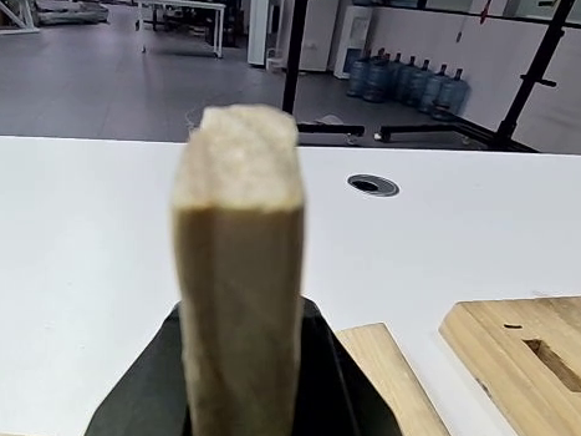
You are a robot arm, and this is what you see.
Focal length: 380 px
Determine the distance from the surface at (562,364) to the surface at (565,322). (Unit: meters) about 0.041 m
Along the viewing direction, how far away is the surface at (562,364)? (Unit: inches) about 7.9 in
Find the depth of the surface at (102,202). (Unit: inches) about 13.1 in
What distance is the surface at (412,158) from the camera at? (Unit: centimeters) about 56.1 cm
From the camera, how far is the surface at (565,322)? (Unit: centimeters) about 23.2 cm
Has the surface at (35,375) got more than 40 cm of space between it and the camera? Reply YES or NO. NO
